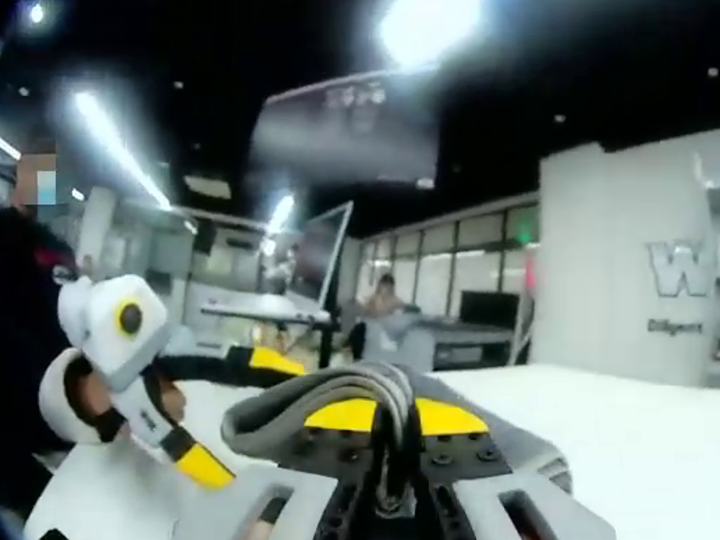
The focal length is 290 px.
Operator: Which is at less depth: the spot at (542, 164) or the spot at (302, 258)?
Robot: spot at (302, 258)
Operator: Can you tell if the spot at (475, 202) is more than 8 m away from the camera? (Y/N)
Robot: N.
Operator: Kindly provide the distance between the spot at (403, 355) and the spot at (475, 202). Give it in m. Number only.
Robot: 2.85
Operator: How far off is the spot at (606, 238) from whoever took this picture (m)? Number only.
Robot: 1.93
Operator: Where along the depth axis is the spot at (403, 355), counting from the camera (m)? Number only.
Robot: 2.32
